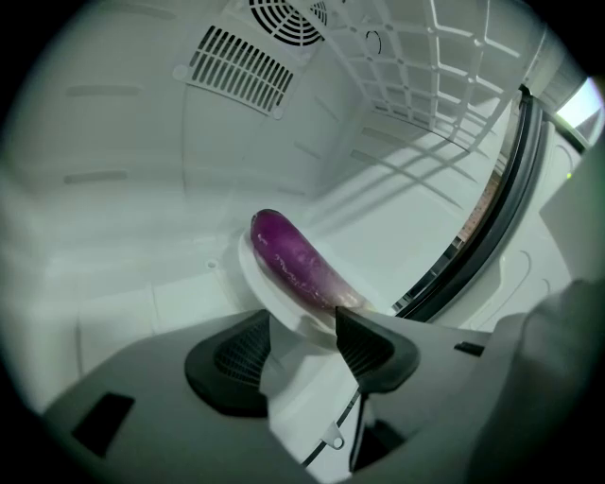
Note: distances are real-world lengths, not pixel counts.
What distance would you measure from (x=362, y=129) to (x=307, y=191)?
5.32 inches

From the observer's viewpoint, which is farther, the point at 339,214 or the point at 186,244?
the point at 339,214

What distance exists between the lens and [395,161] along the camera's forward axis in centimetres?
16.8

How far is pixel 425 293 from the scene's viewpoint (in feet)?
0.553

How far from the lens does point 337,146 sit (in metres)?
0.203

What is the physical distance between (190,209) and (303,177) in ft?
0.509

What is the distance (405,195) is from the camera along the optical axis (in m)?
0.170

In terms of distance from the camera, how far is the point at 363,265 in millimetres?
216

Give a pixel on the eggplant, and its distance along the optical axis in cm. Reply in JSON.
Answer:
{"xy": [298, 260], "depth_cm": 10.1}

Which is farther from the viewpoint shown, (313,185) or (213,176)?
(313,185)

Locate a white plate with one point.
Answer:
(267, 287)

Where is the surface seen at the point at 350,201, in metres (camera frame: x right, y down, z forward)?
(0.074, -0.062, 0.216)

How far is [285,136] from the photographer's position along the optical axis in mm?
145

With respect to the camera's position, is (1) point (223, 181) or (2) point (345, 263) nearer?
(1) point (223, 181)

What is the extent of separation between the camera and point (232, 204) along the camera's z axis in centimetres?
15.4

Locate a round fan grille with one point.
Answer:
[294,15]

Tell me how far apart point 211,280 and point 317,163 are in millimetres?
208

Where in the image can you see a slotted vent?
(235,67)

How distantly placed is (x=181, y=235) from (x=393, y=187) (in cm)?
27.2

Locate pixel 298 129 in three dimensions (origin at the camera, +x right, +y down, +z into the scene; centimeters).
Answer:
(-0.7, -13.5, 14.9)

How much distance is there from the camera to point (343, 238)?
0.230 metres
